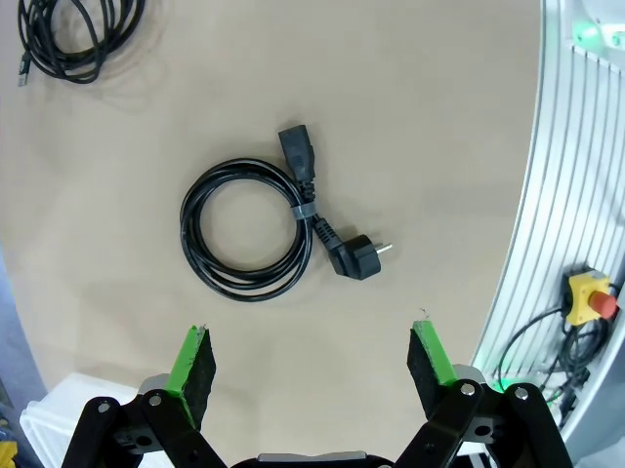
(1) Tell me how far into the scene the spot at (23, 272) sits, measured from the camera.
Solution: 34.2 centimetres
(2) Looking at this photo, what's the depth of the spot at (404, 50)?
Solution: 26.3 centimetres
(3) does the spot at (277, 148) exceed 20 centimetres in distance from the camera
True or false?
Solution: True
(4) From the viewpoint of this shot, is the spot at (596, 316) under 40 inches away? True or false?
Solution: True
